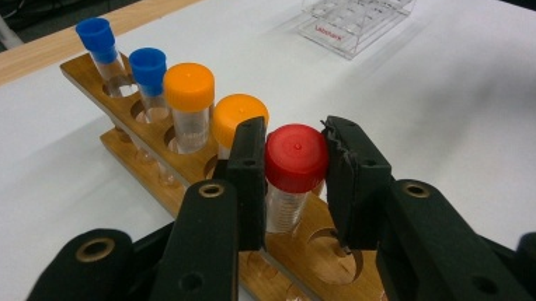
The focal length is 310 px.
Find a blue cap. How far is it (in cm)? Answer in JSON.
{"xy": [148, 59], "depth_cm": 14.1}
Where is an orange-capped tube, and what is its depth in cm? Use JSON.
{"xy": [239, 108], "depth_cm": 11.5}
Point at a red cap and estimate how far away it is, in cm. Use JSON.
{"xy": [296, 156], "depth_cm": 8.7}
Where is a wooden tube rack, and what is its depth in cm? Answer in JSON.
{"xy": [305, 270], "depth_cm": 11.6}
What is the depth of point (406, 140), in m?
0.28
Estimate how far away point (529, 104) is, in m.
0.31
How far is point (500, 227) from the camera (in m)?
0.22
